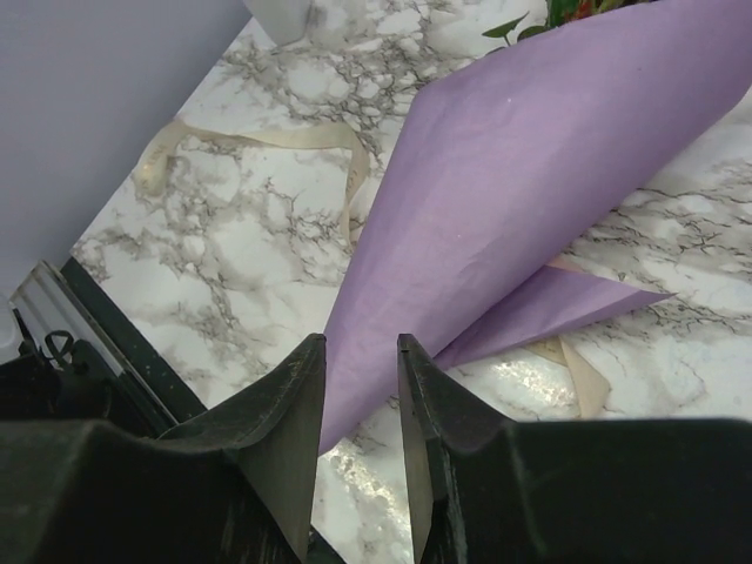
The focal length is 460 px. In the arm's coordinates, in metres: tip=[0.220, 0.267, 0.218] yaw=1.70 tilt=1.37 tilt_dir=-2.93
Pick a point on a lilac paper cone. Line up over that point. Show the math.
Lilac paper cone: pixel (521, 147)
Where the gripper would land: (489, 439)
Gap right in the image ≈ 0.059 m
Gap up in the image ≈ 0.160 m
Image right, in the arm's axes = (cos(yaw), sin(yaw)) = (cos(1.70), sin(1.70)) = (-0.129, 0.992)
Image up, in the arm's axes = (-sin(yaw), cos(yaw)) = (-0.992, -0.129)
Move = gap right · image right + gap up · image up = 0.059 · (-0.129, 0.992) + 0.160 · (-0.992, -0.129) = (-0.166, 0.038) m
Target = tip + move = (0.220, 0.267) + (-0.166, 0.038) = (0.054, 0.305) m
Distance to move = √((-0.166)² + 0.038²) = 0.170 m
Lined up already (within 0.02 m)? 0.170 ≥ 0.02, so no
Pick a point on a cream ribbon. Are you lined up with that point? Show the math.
Cream ribbon: pixel (327, 135)
Where the gripper would land: (489, 439)
Gap right in the image ≈ -0.134 m
Gap up in the image ≈ 0.326 m
Image right, in the arm's axes = (cos(yaw), sin(yaw)) = (cos(1.70), sin(1.70)) = (-0.129, 0.992)
Image up, in the arm's axes = (-sin(yaw), cos(yaw)) = (-0.992, -0.129)
Move = gap right · image right + gap up · image up = -0.134 · (-0.129, 0.992) + 0.326 · (-0.992, -0.129) = (-0.306, -0.175) m
Target = tip + move = (0.220, 0.267) + (-0.306, -0.175) = (-0.086, 0.092) m
Distance to move = √((-0.306)² + (-0.175)²) = 0.353 m
Lined up (within 0.02 m)? 0.353 ≥ 0.02, so no
